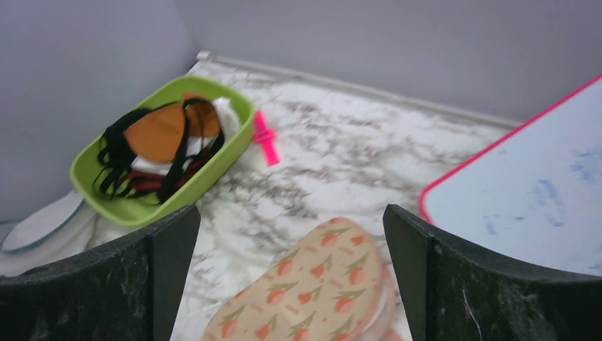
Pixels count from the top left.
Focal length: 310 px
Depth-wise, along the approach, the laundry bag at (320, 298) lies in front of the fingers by 0.066 m.
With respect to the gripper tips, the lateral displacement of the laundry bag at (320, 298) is 0.033 m to the right.
